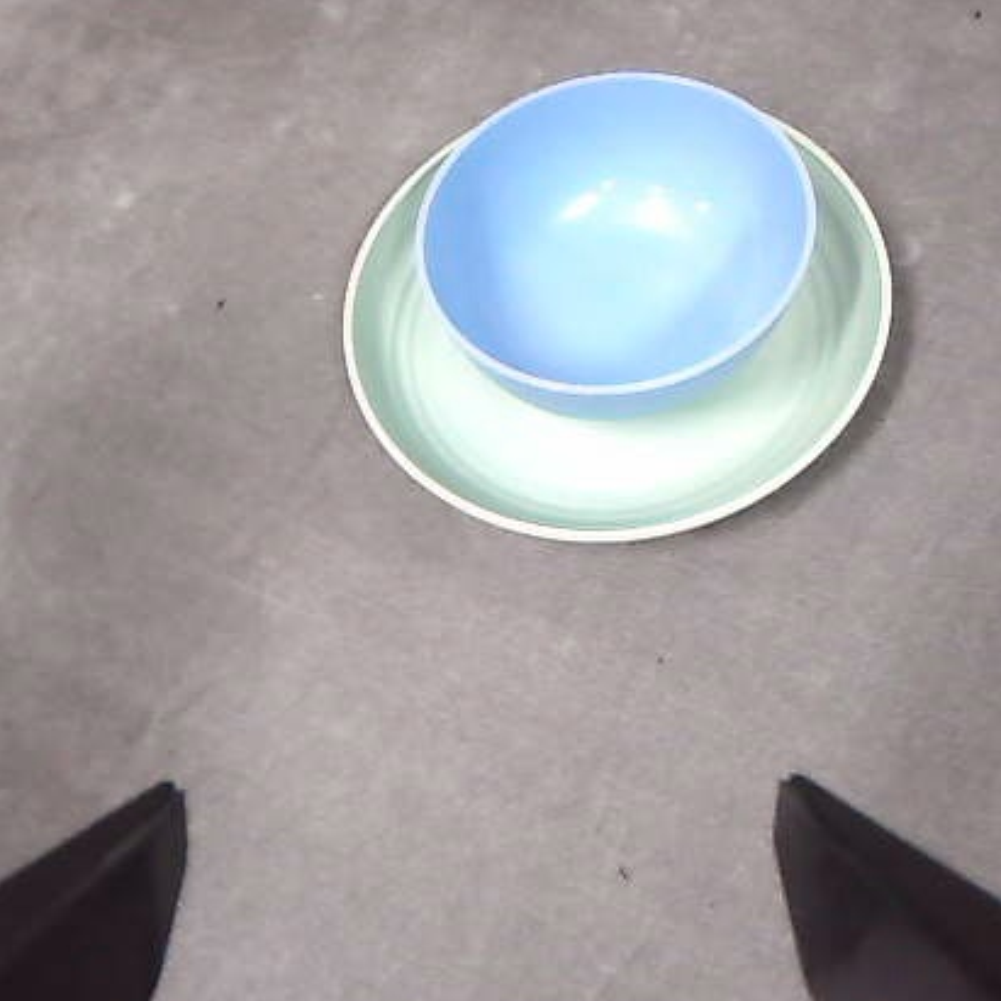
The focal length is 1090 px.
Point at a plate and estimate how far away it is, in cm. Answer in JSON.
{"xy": [539, 471], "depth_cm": 40.5}
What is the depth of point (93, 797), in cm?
38.4
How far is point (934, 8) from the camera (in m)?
0.469
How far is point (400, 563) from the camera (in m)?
0.402
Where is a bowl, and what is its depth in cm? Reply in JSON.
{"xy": [614, 232], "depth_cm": 44.5}
